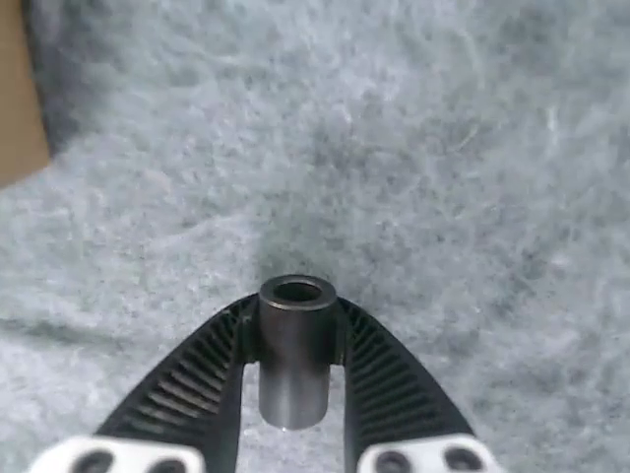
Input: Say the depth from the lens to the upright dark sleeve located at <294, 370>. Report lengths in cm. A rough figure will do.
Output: It's about 11 cm away.
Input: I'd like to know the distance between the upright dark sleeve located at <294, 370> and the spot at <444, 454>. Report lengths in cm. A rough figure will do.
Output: About 4 cm.
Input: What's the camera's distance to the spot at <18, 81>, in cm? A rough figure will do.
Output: Its depth is about 10 cm.
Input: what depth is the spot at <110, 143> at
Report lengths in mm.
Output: About 112 mm from the camera.
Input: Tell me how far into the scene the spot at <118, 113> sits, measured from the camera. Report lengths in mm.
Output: Looks like 110 mm.
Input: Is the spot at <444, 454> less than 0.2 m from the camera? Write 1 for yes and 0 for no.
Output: 1
